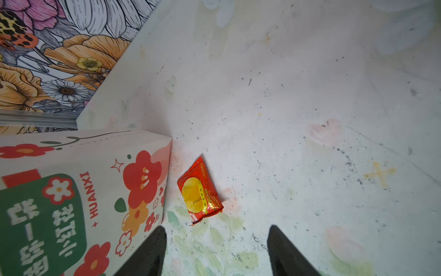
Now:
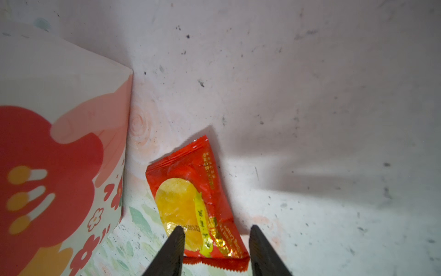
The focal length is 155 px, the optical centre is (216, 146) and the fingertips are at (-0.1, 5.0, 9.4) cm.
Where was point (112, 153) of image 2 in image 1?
[163, 172]
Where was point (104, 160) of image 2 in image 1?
[161, 174]
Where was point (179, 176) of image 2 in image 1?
[192, 176]
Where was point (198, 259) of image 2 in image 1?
[202, 216]
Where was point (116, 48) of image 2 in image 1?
[165, 130]
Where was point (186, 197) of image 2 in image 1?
[195, 185]
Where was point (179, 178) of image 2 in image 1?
[192, 177]
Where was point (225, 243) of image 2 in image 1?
[212, 202]
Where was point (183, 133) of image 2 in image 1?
[192, 159]
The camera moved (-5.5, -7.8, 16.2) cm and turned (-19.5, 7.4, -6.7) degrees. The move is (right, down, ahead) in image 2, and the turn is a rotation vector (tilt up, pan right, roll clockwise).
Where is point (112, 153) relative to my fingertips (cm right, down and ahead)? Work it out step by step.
Same point in image 1: (163, 172)
Lens distortion: small, but non-square pixels can throw off triangulation
Depth by eye: about 14.0 cm
Right of the camera = (x - centre x) * depth / focal length = (112 - 216) * 14.0 / 155 = -9.4 cm
Down from the camera = (y - centre y) * depth / focal length = (153 - 146) * 14.0 / 155 = 0.6 cm
From the fingertips = (right, down, depth) - fingertips = (-9.4, 0.6, 14.0) - (-0.1, 5.0, 9.4) = (-9.3, -4.4, 4.6) cm
Between the fingers? no
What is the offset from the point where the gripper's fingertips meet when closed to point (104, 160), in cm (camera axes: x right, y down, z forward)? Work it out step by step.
Same point in image 1: (161, 174)
Lens distortion: small, but non-square pixels can throw off triangulation
Depth by eye: about 13.1 cm
Right of the camera = (x - centre x) * depth / focal length = (104 - 216) * 13.1 / 155 = -9.5 cm
Down from the camera = (y - centre y) * depth / focal length = (160 - 146) * 13.1 / 155 = 1.2 cm
From the fingertips = (right, down, depth) - fingertips = (-9.5, 1.2, 13.1) - (-0.1, 5.0, 9.4) = (-9.4, -3.8, 3.7) cm
Between the fingers? no
